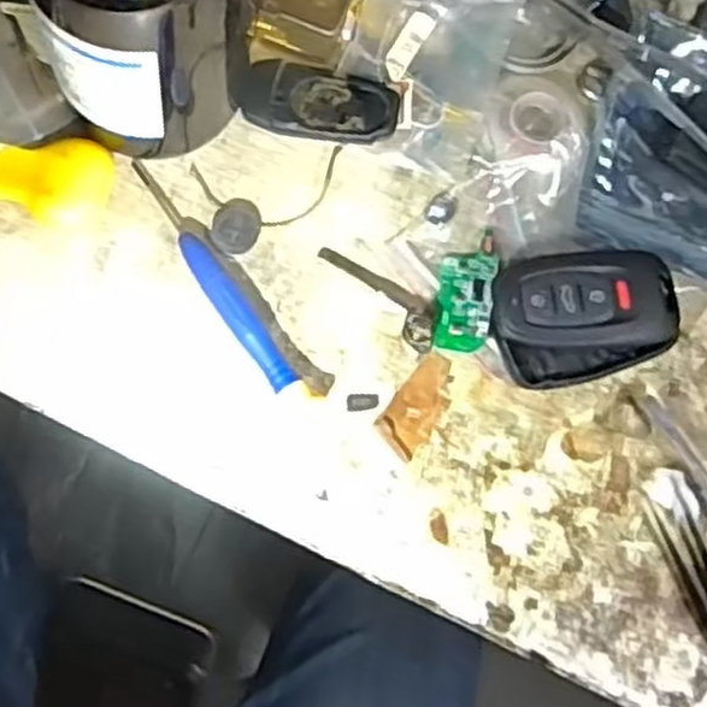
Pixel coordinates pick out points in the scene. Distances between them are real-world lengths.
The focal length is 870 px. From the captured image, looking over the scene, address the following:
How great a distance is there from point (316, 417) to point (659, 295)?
0.471 ft

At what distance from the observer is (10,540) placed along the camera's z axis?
2.042 feet

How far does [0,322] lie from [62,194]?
56 millimetres

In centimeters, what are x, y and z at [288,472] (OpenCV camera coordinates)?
(-2.6, 4.4, 33.9)

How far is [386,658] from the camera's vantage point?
559 mm

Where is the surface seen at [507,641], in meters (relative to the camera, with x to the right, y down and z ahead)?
(0.054, 0.102, 0.342)

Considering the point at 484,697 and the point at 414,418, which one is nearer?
the point at 414,418

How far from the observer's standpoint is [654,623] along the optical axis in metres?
0.351

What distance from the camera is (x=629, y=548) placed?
35.5 centimetres

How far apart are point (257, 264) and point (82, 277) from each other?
71mm

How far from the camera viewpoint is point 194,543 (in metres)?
1.041

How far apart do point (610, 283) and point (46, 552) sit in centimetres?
82.6

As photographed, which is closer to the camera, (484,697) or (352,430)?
(352,430)

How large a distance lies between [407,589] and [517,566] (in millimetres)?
42

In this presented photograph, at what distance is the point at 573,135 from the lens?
0.376m

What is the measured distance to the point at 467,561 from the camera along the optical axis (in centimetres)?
34.5

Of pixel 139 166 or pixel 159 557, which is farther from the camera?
pixel 159 557

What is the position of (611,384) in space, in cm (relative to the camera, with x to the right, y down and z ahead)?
(10.0, 1.0, 36.5)

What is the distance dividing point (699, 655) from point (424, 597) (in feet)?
0.331

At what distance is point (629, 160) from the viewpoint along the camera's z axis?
383mm

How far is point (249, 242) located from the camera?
1.153 feet
